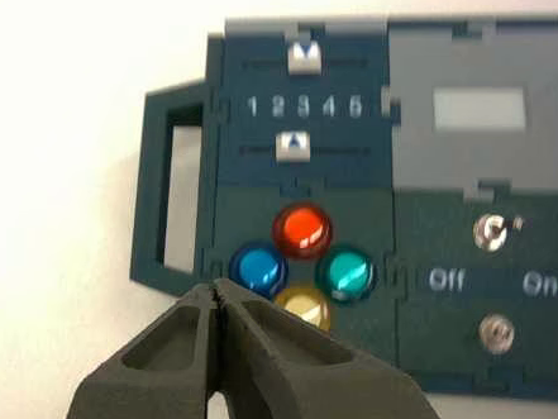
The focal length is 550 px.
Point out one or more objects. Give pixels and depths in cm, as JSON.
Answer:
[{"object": "top slider", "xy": [305, 57], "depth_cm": 32.9}]

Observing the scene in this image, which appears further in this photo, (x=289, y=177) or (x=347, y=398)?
(x=289, y=177)

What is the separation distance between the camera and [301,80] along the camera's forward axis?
13.30 inches

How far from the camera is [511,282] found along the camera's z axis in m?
0.314

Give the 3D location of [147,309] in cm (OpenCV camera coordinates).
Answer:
(-9.5, 7.3, 38.6)

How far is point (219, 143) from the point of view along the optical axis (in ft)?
1.071

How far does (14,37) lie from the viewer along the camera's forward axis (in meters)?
0.436

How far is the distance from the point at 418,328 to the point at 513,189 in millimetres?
94

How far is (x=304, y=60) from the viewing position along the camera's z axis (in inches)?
12.99

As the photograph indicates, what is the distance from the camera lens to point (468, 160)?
1.082 ft

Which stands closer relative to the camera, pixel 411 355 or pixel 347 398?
pixel 347 398

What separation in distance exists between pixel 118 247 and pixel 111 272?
1.9cm

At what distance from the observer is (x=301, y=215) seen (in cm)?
30.8

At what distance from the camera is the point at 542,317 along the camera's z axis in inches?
12.20

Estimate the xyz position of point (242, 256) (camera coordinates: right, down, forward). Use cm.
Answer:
(-2.1, 2.6, 30.4)

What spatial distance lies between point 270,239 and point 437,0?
0.260 m

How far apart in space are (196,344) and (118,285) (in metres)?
0.311

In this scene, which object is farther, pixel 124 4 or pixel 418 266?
pixel 124 4
